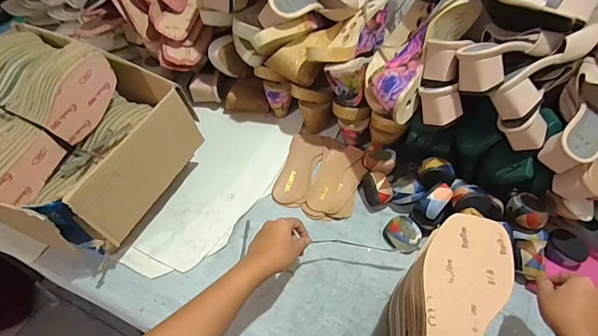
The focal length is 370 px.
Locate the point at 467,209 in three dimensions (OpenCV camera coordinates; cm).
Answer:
(27.6, 6.8, 59.7)

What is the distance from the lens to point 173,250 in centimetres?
60.0

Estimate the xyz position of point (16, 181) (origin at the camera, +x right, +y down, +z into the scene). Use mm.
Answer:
(-380, 18, 491)

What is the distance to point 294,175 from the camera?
70.5 cm

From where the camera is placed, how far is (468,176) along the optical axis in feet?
2.213

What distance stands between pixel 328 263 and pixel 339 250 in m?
0.028

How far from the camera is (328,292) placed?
0.588m

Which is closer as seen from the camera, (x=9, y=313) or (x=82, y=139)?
(x=82, y=139)

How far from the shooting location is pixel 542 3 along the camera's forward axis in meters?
0.501

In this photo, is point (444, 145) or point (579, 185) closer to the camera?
point (579, 185)

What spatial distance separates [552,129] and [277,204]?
1.554 feet

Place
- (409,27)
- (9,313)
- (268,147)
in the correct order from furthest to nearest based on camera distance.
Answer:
(9,313) > (268,147) > (409,27)

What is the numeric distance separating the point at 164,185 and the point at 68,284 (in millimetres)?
214

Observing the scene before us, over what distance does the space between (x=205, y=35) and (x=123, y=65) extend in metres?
0.191

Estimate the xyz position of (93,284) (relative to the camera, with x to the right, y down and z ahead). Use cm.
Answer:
(-31.7, 18.0, 56.4)

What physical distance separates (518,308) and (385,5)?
1.877 ft

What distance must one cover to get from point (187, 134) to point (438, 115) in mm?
401

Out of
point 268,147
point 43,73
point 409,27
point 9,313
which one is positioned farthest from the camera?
point 9,313

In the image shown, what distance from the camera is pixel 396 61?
598mm

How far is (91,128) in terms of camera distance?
58.1 cm

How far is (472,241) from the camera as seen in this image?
0.398 metres

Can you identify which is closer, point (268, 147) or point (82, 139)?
point (82, 139)

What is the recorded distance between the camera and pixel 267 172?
2.312 feet
